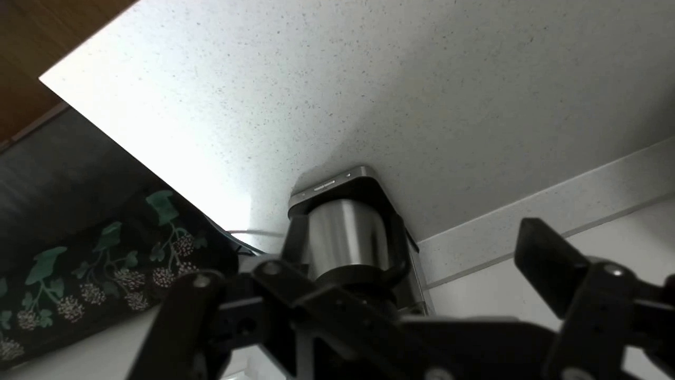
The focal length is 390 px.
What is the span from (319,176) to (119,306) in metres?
0.83

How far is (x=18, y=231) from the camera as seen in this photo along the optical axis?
121.3cm

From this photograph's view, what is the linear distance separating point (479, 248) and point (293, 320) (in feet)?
2.36

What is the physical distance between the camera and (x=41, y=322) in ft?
3.80

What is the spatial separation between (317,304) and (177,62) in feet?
1.69

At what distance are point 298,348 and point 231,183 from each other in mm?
600

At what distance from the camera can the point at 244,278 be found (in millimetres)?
117

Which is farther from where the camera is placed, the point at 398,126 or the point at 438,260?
the point at 438,260

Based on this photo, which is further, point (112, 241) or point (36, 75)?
point (36, 75)

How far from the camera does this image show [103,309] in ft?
3.68

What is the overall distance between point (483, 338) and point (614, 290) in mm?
45

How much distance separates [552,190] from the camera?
2.449 feet

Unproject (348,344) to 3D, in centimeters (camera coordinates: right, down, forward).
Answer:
(0.2, 3.2, 8.0)

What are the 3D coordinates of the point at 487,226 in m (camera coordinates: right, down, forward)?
(0.295, 0.070, 0.770)

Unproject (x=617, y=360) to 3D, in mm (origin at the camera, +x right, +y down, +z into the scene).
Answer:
(53, 32, 73)

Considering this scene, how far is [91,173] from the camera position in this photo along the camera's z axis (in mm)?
1094

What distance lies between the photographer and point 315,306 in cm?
9.1

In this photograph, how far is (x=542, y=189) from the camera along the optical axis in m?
0.75

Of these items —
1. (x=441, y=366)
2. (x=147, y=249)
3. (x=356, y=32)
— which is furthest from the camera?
(x=147, y=249)

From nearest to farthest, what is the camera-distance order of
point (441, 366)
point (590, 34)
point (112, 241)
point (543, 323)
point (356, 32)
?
point (441, 366) → point (356, 32) → point (590, 34) → point (543, 323) → point (112, 241)

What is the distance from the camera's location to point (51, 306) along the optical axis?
113.9cm

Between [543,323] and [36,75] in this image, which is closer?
[543,323]

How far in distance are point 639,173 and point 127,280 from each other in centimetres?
122.2
